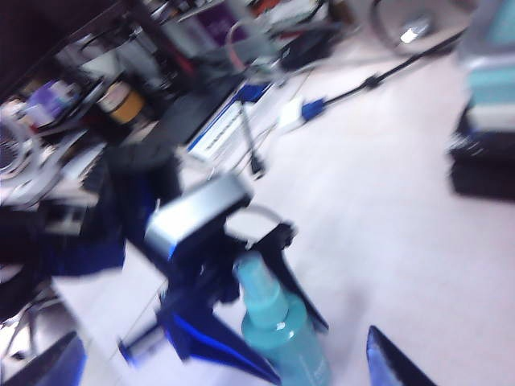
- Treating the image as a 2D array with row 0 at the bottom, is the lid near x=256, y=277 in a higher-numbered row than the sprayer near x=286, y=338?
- yes
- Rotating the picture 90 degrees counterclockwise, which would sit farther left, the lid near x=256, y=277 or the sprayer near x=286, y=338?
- the lid
